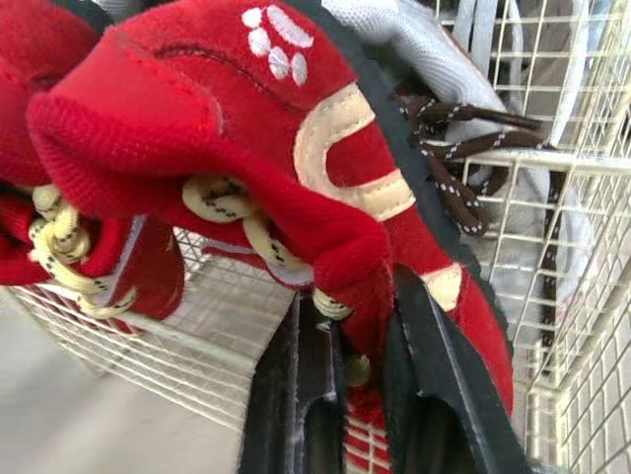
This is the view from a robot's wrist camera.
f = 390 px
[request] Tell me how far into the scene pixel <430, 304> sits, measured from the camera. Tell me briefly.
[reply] In camera coordinates, pixel <430, 304> has a depth of 0.072 m.
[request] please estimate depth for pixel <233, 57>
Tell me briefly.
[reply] Looking through the camera, pixel <233, 57> is about 0.069 m away.
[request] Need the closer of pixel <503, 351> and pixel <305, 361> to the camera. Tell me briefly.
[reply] Between pixel <503, 351> and pixel <305, 361>, the lens is nearest to pixel <305, 361>.
